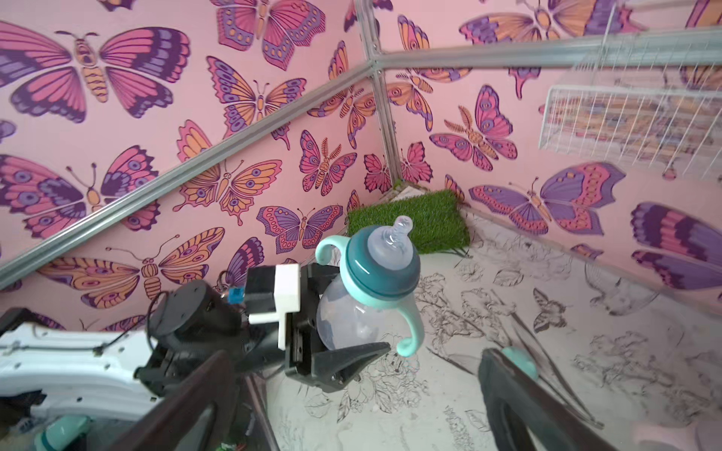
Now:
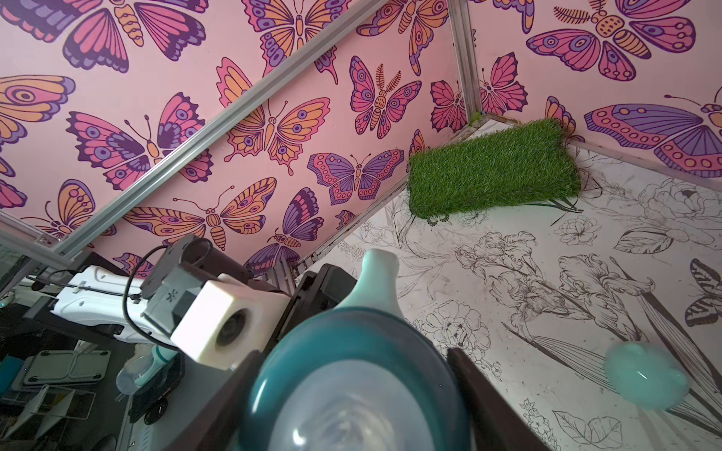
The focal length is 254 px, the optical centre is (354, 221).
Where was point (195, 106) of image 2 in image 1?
[151, 159]
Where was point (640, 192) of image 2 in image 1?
[504, 244]
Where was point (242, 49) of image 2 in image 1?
[206, 115]
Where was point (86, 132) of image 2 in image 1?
[13, 176]
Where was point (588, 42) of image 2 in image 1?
[465, 144]
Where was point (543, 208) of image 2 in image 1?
[448, 255]
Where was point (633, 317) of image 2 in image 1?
[507, 330]
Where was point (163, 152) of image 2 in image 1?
[104, 200]
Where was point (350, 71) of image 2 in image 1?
[300, 141]
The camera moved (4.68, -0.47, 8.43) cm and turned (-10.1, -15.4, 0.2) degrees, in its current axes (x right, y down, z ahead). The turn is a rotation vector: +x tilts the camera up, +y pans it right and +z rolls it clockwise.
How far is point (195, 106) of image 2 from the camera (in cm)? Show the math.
Same point in image 1: (151, 159)
Lens distortion: small, but non-square pixels can throw off triangulation
Depth ≈ 51.1 cm
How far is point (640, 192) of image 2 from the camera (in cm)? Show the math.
Same point in image 1: (504, 244)
Lens distortion: small
Without the rotation = (504, 244) rotated by (10.1, 15.4, -0.2) degrees = (617, 198)
Shift in x = 617 − 640 = -23 px
Pixels from centre = 617 − 354 = 263 px
Depth = (focal length × move right − pixels from centre × move ahead) / shift = (254 × 4.68 − 263 × 8.43) / (-23) = (1188.72 − 2217.09) / (-23) = -1028.37 / (-23) = 44.7 cm
